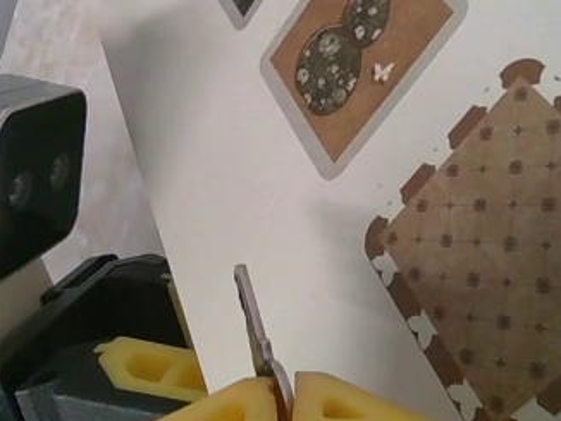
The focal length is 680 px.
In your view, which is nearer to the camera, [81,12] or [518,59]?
[518,59]

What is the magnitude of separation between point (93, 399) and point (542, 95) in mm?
107

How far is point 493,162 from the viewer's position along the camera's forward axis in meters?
0.09

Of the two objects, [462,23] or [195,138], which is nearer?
[462,23]

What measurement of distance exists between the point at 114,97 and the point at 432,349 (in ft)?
1.13

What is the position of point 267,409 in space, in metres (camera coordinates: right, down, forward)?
(-0.002, 0.023, 0.082)

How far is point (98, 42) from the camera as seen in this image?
44.4 cm

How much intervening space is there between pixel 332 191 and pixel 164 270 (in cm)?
9.8

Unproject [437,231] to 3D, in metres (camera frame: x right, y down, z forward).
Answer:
(0.022, 0.003, 0.096)

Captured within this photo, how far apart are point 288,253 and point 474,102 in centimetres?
4.5

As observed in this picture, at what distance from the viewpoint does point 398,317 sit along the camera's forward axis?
99mm

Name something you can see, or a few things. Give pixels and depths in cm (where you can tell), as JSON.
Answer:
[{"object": "key", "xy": [258, 332]}, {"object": "cream box", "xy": [224, 153], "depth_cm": 14.5}]

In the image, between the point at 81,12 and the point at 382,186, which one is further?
the point at 81,12

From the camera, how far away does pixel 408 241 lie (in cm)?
10.0

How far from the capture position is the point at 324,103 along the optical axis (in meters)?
0.12

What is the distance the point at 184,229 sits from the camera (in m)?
0.15

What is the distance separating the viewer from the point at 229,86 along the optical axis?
14.9 cm

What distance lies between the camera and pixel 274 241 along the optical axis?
127 mm
